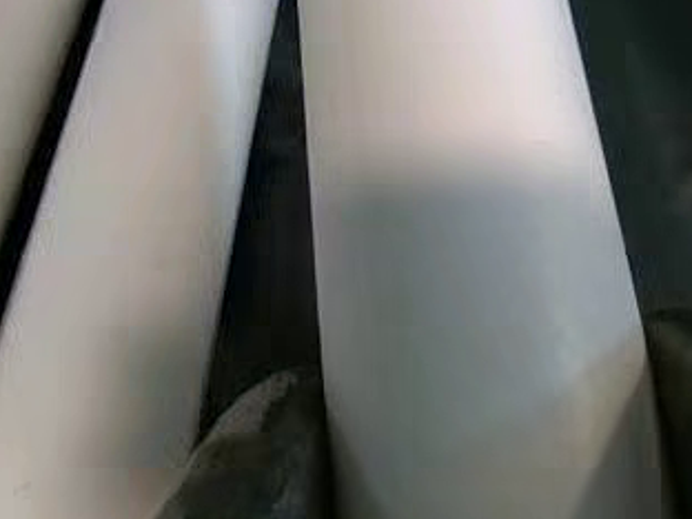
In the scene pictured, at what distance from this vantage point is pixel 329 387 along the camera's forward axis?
8.8 cm

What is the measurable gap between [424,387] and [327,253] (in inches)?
0.90

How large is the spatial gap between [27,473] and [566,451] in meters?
0.082

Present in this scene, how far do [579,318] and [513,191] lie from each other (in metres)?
0.014

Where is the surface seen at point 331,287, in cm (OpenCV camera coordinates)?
(-0.1, 0.3, 9.4)

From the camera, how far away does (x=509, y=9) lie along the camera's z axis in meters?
0.100

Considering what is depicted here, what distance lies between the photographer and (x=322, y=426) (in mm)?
84

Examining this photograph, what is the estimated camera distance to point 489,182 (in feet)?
0.286

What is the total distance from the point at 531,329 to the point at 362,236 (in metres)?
0.020

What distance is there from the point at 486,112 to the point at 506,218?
0.041 feet

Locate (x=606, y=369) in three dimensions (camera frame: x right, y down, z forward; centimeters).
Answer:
(2.4, 1.0, 7.9)

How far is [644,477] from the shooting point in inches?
2.98

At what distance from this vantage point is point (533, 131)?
0.091m

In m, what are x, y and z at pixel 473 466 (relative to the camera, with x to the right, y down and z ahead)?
(0.011, 0.017, 0.075)

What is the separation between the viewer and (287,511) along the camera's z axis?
2.69 inches

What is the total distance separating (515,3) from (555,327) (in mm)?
41

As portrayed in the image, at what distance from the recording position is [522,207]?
86 mm

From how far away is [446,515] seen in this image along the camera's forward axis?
0.074 meters
